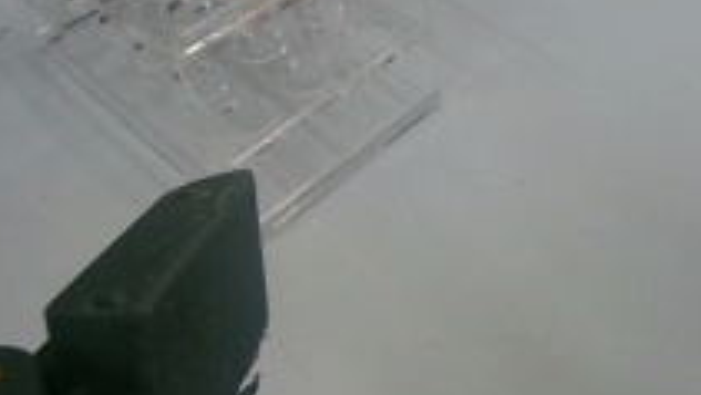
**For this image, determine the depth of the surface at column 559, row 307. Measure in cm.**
19.5 cm.

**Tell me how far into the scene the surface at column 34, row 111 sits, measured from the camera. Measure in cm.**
29.3 cm.

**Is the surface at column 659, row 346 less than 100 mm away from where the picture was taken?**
No.

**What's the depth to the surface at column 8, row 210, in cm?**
26.1 cm.

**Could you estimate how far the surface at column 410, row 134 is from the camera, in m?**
0.249 m.

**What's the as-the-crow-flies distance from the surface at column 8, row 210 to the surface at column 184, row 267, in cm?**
20.5 cm.

